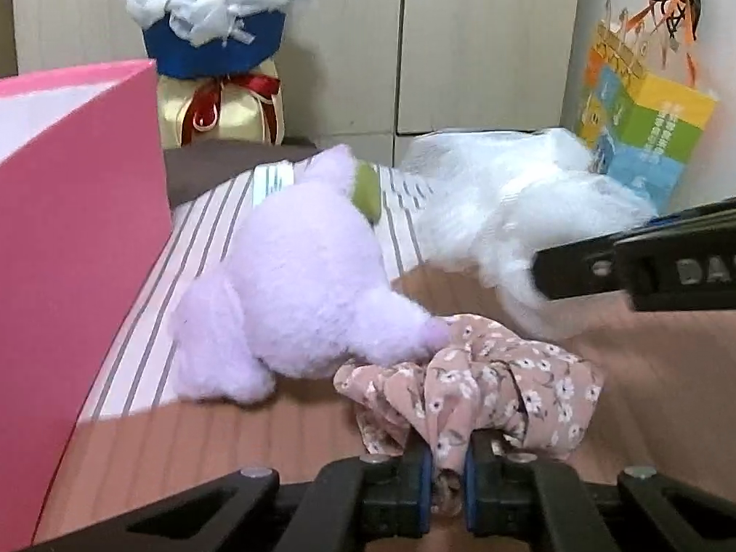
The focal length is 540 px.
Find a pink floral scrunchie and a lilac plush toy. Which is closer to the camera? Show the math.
Pink floral scrunchie: at (481, 392), depth ≈ 13.8 cm
Lilac plush toy: at (298, 287), depth ≈ 17.5 cm
Compare the depths: 13.8 < 17.5
Closer to the camera: pink floral scrunchie
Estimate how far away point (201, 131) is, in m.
0.66
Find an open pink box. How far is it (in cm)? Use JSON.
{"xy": [8, 264], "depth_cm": 13.3}
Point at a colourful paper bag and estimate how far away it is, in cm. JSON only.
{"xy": [647, 126], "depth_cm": 63.0}
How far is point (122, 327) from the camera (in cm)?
23.2
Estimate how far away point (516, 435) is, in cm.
14.3
